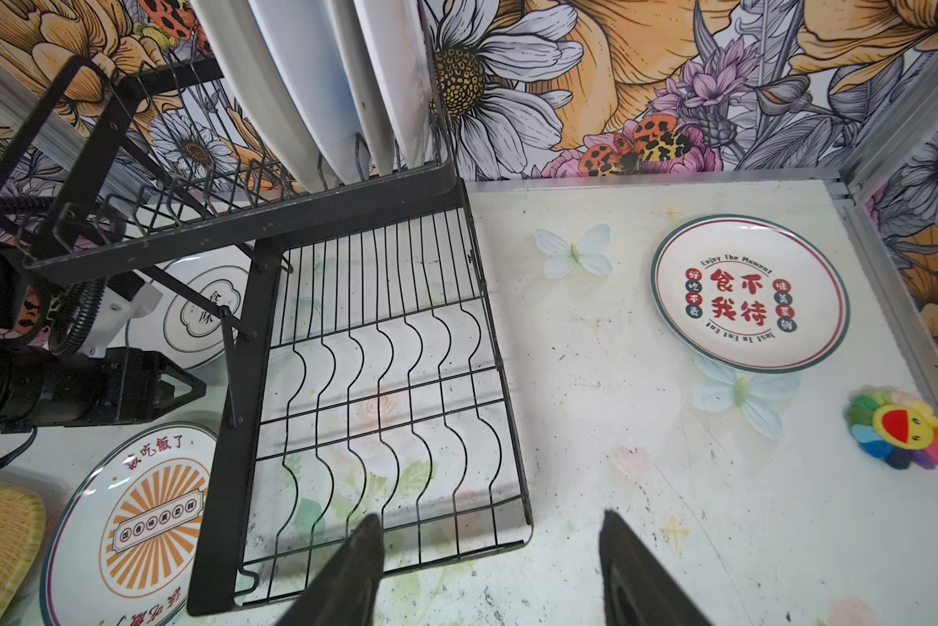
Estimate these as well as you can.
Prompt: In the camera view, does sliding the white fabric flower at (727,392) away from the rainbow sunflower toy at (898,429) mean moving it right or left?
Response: left

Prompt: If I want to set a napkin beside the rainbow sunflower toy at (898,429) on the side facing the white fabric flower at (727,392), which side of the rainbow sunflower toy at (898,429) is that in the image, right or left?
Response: left

